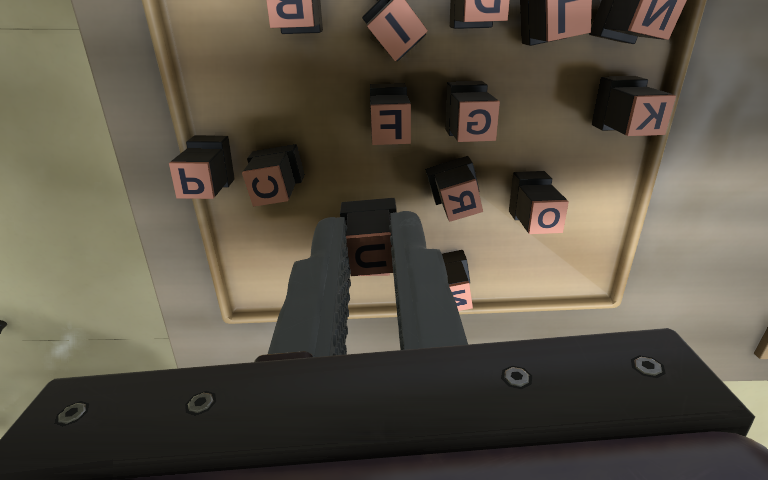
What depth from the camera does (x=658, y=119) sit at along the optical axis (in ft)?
0.581

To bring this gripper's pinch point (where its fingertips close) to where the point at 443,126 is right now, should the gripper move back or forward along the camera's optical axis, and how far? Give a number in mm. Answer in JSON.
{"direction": "forward", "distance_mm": 44}

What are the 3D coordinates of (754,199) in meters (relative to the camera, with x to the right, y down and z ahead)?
(0.200, -0.022, 0.237)

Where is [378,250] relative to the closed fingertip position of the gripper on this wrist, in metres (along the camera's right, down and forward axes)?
(0.003, 0.004, -0.011)

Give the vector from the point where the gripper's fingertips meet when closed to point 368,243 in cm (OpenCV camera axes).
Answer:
(0.0, 0.2, -1.2)

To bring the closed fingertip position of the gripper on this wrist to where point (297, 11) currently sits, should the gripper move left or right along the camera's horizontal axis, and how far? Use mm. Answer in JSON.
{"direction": "left", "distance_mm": 25}

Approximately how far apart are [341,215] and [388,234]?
27mm

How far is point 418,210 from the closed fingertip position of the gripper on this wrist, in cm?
7.0

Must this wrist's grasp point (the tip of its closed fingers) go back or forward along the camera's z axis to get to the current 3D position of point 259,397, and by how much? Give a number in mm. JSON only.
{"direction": "back", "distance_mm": 94}

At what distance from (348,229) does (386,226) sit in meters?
0.014

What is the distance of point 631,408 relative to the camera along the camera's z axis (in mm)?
63

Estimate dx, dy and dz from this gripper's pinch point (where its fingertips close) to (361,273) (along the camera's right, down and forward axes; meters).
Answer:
(-0.003, 0.013, -0.006)

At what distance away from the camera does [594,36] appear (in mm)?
191

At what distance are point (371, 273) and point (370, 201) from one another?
33mm

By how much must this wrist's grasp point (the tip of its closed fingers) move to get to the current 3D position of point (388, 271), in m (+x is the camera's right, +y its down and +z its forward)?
(0.007, 0.012, -0.006)

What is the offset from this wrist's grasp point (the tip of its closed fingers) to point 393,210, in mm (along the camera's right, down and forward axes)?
(9, -11, 5)

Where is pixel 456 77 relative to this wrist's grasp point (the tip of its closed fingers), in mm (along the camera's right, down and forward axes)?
(38, -73, 34)

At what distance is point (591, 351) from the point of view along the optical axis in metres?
0.073

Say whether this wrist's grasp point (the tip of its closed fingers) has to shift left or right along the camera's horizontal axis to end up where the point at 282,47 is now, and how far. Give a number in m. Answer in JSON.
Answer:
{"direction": "left", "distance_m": 0.039}

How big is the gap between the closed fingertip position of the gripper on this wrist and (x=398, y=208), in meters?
0.067
